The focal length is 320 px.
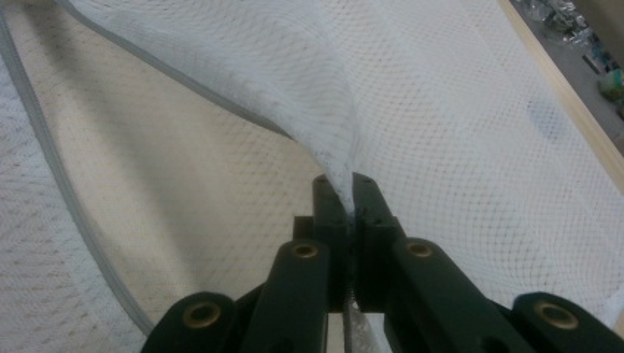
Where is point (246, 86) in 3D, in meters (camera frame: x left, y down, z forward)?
(0.030, -0.041, 0.147)

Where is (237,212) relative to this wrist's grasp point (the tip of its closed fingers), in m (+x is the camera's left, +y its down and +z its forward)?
(0.050, 0.014, 0.066)

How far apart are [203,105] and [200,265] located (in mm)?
94

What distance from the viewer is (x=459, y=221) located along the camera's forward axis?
0.757ft

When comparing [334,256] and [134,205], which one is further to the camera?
[134,205]

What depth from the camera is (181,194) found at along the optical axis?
0.174 meters

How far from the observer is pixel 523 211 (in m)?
0.253

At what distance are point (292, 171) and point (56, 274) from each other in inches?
4.85

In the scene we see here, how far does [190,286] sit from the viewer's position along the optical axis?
0.160 metres

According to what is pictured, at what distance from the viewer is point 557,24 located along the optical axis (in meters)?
2.011

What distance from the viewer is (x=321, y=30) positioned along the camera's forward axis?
23.9 centimetres

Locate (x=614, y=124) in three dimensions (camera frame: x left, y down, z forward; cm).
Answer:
(-183.2, -31.4, 192.3)

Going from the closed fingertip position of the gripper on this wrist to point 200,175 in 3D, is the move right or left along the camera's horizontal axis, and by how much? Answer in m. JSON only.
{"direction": "left", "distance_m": 0.071}

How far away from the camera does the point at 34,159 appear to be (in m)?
0.155

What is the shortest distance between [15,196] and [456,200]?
0.260 meters

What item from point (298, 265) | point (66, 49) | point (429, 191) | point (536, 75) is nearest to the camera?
point (298, 265)

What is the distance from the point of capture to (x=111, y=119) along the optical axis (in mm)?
174

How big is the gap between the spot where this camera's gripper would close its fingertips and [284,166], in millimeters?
84

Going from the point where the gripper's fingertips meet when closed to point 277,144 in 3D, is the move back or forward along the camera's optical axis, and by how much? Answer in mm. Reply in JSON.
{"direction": "forward", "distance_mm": 82}

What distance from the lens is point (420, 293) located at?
0.057 meters

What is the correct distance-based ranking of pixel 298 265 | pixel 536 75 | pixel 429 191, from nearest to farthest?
pixel 298 265
pixel 429 191
pixel 536 75

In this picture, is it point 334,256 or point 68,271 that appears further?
point 68,271

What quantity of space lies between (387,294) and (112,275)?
0.450 feet

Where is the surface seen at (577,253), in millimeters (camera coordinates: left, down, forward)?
(-218, 64, 260)

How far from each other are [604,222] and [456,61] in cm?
19.6

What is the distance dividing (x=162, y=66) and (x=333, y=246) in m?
0.151
